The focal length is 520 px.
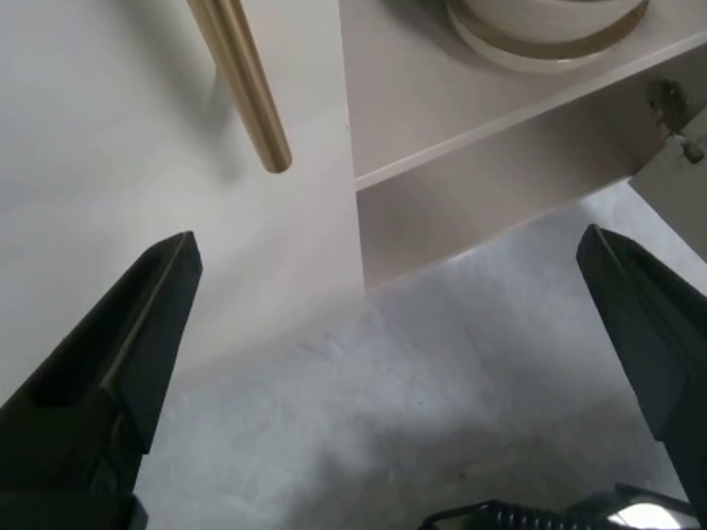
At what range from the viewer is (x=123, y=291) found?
10.3cm

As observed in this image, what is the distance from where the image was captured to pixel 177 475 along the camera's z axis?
652 mm

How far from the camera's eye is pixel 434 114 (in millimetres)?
337

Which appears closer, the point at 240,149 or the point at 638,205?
the point at 240,149

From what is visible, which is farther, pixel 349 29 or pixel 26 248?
pixel 349 29

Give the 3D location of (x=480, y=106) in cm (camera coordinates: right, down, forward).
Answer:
(8.4, -10.4, 33.9)

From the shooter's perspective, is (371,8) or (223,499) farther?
(223,499)

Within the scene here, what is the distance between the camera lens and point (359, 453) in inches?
25.62

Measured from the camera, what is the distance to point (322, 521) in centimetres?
63.6

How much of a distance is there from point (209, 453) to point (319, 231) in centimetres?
45.0

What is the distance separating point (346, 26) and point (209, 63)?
0.227 m

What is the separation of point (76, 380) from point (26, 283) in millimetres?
176

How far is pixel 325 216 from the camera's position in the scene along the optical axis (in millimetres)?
315

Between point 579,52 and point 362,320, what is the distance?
443mm

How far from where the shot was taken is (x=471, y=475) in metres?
0.638

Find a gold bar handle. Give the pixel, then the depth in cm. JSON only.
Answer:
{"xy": [237, 74], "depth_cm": 14.1}

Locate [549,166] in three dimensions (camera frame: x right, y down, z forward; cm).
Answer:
(23.3, -11.7, 60.9)

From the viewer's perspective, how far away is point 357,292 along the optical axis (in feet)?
1.720
